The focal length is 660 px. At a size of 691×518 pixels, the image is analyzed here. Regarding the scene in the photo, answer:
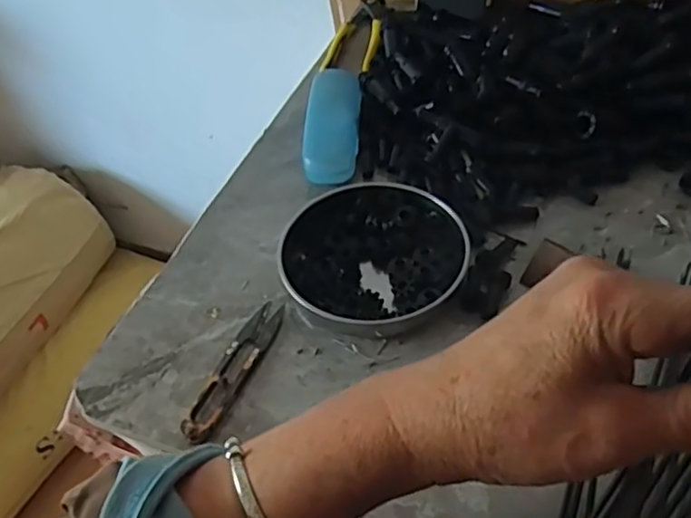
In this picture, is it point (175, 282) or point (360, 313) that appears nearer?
point (360, 313)

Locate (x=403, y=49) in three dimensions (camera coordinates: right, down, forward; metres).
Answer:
(0.061, -0.221, 0.689)

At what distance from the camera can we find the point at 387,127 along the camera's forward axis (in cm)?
61.7

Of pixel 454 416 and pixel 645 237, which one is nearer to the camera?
pixel 454 416

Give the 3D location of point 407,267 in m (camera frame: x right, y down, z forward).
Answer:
(0.048, 0.007, 0.502)

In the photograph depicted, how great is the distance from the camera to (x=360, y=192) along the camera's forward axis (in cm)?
53.9

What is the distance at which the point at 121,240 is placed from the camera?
1.501 metres

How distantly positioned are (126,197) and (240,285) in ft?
3.450

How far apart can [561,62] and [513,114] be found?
0.078 m

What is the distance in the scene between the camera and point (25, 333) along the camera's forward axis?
1180 millimetres

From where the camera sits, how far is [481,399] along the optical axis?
0.699ft

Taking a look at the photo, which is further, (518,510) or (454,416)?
(518,510)

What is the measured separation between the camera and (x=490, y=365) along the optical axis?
216 mm

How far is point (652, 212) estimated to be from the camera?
53.6 centimetres

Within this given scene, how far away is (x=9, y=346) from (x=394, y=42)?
2.868 ft

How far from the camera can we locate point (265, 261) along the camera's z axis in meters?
0.533

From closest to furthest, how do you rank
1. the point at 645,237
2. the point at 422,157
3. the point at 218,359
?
the point at 218,359
the point at 645,237
the point at 422,157

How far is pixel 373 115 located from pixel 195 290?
0.246 metres

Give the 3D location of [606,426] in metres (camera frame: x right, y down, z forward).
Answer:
(0.080, 0.052, 0.202)

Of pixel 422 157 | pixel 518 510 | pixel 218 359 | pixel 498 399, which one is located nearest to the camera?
pixel 498 399

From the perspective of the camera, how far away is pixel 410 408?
0.224 meters

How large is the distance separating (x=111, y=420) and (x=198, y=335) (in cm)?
8.4

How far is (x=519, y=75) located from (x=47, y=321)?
1.004 meters
